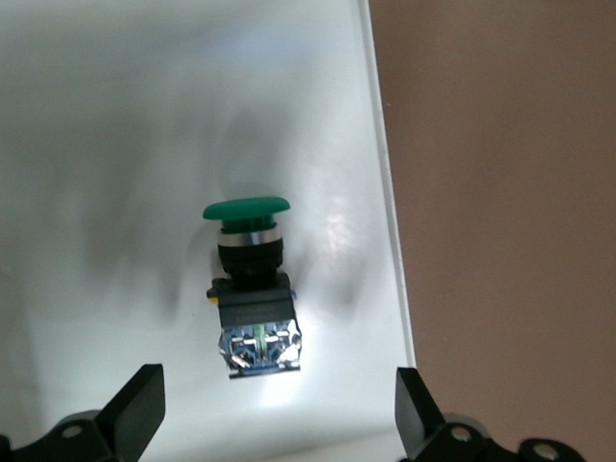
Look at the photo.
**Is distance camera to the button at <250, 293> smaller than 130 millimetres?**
no

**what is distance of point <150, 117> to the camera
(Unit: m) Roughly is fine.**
0.19 metres

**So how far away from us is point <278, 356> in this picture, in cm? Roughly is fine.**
18 centimetres

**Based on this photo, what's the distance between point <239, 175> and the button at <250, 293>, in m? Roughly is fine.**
0.06 metres

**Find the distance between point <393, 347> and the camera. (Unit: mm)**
216 millimetres

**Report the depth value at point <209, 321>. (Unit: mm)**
206 millimetres

